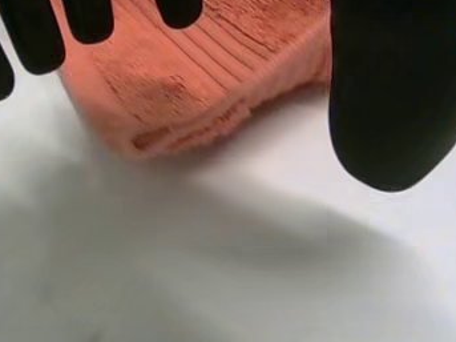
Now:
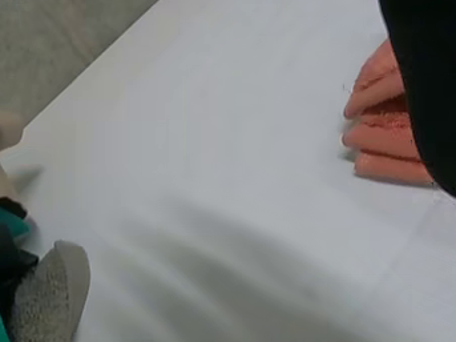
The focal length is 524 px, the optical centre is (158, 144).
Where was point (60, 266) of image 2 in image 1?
out of view
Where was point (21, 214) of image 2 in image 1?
out of view
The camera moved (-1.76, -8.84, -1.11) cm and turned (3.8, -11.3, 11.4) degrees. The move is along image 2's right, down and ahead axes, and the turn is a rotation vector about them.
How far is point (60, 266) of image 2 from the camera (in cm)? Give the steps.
Match in image 1: out of view, so can't triangulate
Estimated depth ≈ 32.1 cm
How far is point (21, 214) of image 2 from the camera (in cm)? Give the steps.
Match in image 1: out of view, so can't triangulate
Estimated depth ≈ 41.1 cm
